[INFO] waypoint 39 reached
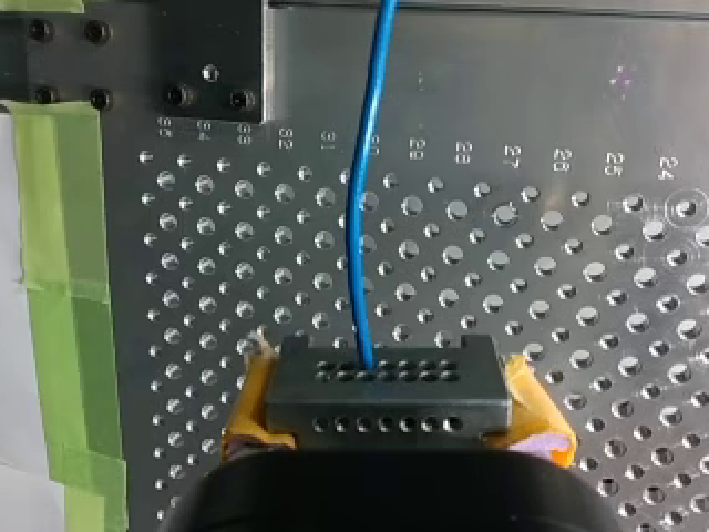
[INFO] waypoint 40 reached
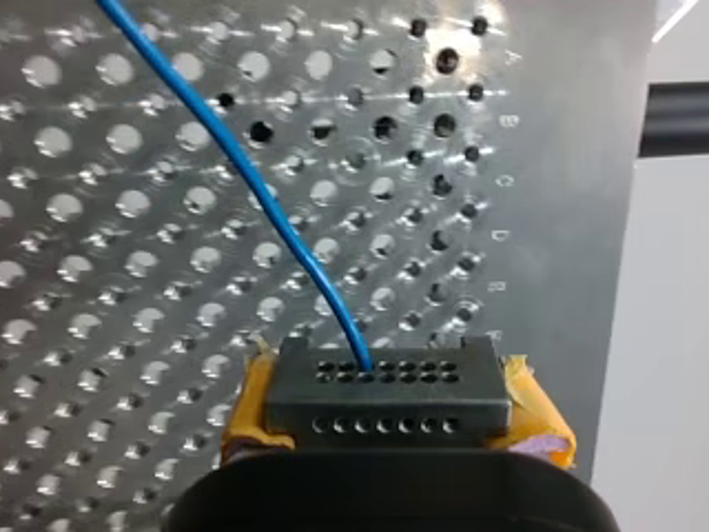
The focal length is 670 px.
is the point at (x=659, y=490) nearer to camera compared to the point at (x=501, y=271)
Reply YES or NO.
NO
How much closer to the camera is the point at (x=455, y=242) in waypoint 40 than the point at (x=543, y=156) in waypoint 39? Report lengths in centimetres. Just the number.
3.7
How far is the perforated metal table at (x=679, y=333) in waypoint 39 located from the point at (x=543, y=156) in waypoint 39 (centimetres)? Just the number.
9.3
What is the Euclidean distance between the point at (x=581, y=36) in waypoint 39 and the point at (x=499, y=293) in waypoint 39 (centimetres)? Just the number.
10.9
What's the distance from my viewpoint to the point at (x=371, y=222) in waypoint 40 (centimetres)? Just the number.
22.8
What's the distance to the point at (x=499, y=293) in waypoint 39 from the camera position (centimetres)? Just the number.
29.2
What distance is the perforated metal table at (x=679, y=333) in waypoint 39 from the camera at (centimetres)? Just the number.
27.5
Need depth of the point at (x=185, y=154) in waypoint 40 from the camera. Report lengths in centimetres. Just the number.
21.0
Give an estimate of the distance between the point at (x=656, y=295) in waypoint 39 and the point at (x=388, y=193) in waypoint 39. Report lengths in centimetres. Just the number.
12.1
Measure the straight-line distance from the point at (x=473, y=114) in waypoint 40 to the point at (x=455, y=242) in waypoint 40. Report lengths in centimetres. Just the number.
4.4
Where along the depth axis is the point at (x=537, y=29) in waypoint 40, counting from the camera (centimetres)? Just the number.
21.6
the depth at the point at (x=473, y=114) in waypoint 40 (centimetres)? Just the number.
22.2
